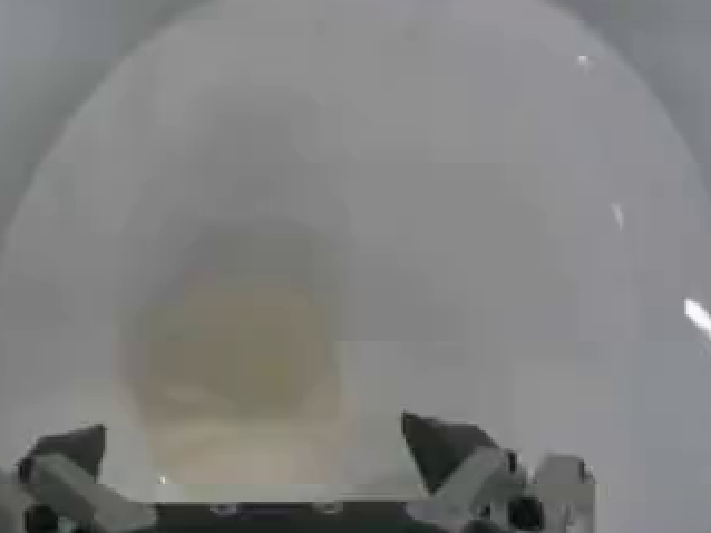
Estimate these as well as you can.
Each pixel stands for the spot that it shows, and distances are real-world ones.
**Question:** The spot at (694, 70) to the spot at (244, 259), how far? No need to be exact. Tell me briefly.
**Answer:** 0.23 meters

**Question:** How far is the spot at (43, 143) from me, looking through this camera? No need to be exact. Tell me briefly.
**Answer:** Roughly 0.24 meters.

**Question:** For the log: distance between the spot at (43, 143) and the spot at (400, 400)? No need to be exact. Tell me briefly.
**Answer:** Estimated: 0.17 meters.

